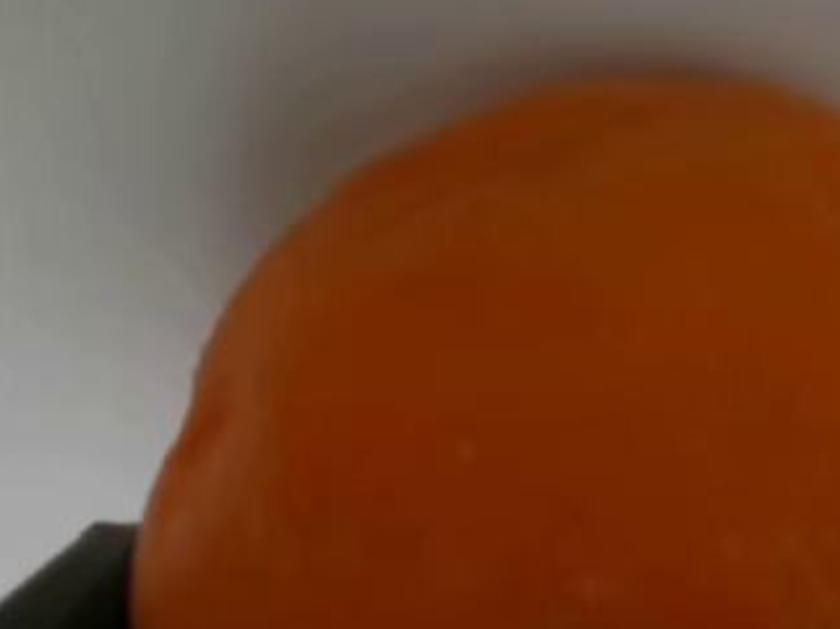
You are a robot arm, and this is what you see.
teleop check: sideways distance from claw to the orange at (643, 458)? -> left 0.2 centimetres
how much up/down does the arm need to go, in the gripper's own frame, to face the orange at (643, 458) straight on -> up 3.0 centimetres
